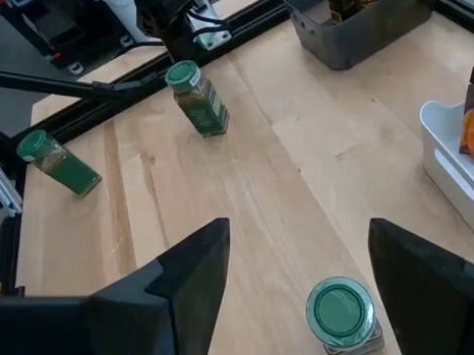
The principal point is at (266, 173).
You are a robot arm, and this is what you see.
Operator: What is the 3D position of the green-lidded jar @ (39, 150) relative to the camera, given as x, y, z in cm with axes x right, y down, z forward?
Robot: (-30.1, -3.0, 42.9)
